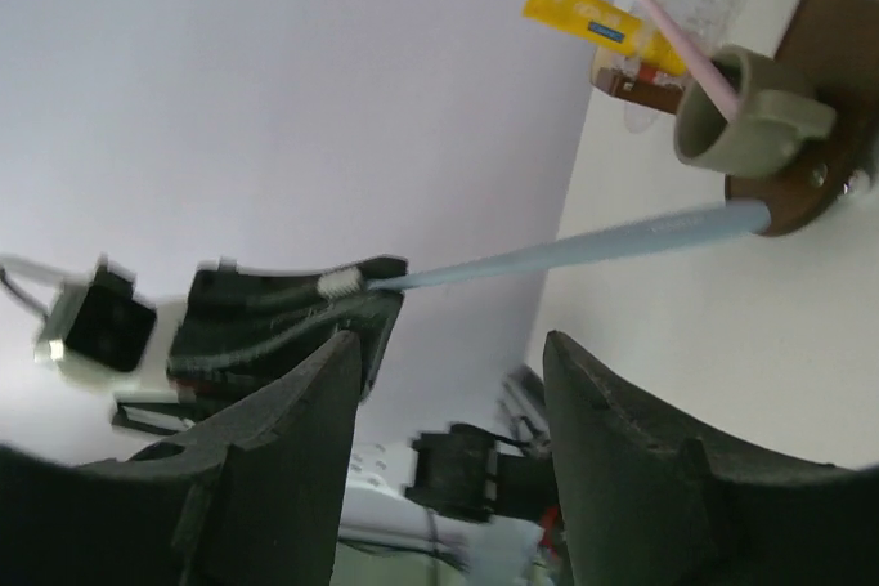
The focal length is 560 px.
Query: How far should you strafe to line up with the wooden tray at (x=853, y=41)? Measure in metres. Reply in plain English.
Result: The arm's lateral step to align the jaws with the wooden tray at (x=853, y=41) is 0.204 metres to the right.
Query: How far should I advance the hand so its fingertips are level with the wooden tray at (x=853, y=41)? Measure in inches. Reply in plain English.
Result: Ignoring sideways offset, the wooden tray at (x=853, y=41) is ahead of the fingertips along the tool axis by 7.4 inches.
